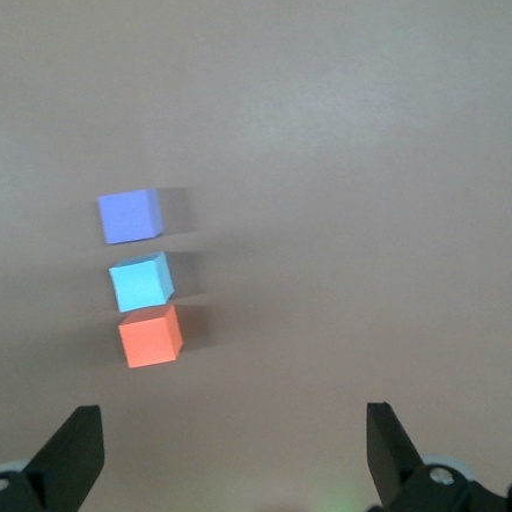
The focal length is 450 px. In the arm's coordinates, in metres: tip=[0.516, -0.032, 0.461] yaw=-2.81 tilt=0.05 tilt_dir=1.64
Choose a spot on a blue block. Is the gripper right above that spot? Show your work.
Blue block: pixel (131, 214)
Spot straight below the gripper: (257, 237)
Error right in the image ≈ -0.154 m
Error up in the image ≈ 0.039 m
Image right, in the arm's axes = (cos(yaw), sin(yaw)) = (cos(-2.81), sin(-2.81)) = (-0.946, -0.326)
Image up, in the arm's axes = (-sin(yaw), cos(yaw)) = (0.326, -0.946)
Move = error right * image right + error up * image up = -0.154 * (-0.946, -0.326) + 0.039 * (0.326, -0.946) = (0.158, 0.013) m
New position = tip + move = (0.516, -0.032) + (0.158, 0.013) = (0.674, -0.019) m
Distance to move = sqrt(0.158^2 + 0.013^2) = 0.159 m
Lined up (within 0.02 m)? 0.159 >= 0.02, so no
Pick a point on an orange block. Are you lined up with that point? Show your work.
Orange block: pixel (150, 330)
Spot straight below the gripper: (257, 237)
Error right in the image ≈ -0.140 m
Error up in the image ≈ -0.112 m
Image right, in the arm's axes = (cos(yaw), sin(yaw)) = (cos(-2.81), sin(-2.81)) = (-0.946, -0.326)
Image up, in the arm's axes = (-sin(yaw), cos(yaw)) = (0.326, -0.946)
Move = error right * image right + error up * image up = -0.140 * (-0.946, -0.326) + (-0.112) * (0.326, -0.946) = (0.096, 0.152) m
New position = tip + move = (0.516, -0.032) + (0.096, 0.152) = (0.612, 0.120) m
Distance to move = sqrt(0.096^2 + 0.152^2) = 0.180 m
Lined up (within 0.02 m)? 0.180 >= 0.02, so no
